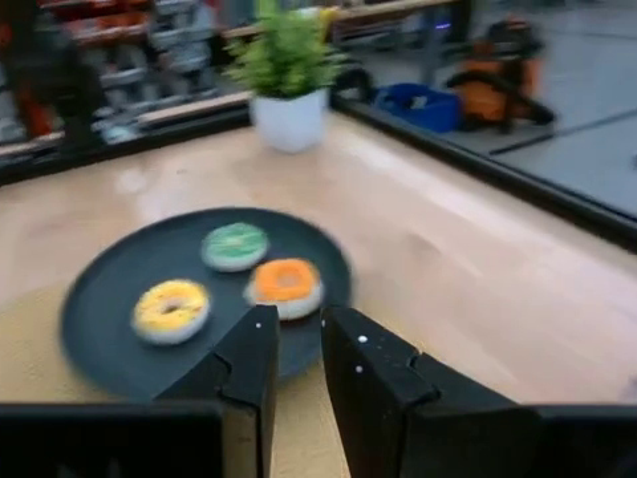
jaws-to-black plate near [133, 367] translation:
0.085 meters left, then 0.105 meters down, then 0.118 meters forward
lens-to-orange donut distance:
0.284 meters
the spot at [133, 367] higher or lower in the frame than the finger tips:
lower
